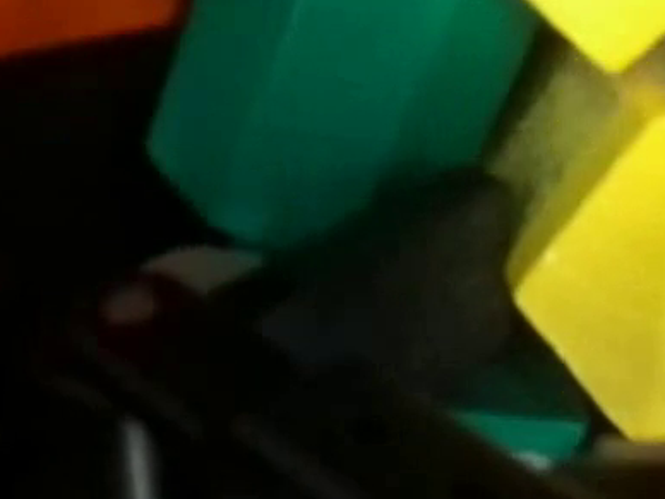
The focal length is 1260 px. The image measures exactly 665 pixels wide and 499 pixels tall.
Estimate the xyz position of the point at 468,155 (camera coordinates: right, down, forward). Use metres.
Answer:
(0.017, -0.012, 0.159)

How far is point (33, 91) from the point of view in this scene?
168mm

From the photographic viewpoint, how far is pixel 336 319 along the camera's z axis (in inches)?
4.92

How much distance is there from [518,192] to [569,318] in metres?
0.018

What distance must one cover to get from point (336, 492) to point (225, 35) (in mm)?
73

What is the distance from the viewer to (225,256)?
0.419ft

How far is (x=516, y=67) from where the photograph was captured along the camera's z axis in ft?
0.503

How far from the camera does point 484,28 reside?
14.6cm

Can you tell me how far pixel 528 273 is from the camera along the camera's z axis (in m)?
0.143

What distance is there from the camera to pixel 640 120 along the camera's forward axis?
0.134 m

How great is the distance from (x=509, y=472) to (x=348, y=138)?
0.069 meters

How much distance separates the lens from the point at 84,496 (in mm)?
118

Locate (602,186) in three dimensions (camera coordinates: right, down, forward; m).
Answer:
(0.030, -0.007, 0.137)

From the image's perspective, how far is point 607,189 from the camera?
0.449 ft

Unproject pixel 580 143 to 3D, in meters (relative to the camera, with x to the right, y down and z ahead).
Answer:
(0.029, -0.012, 0.145)

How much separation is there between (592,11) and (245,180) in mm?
43
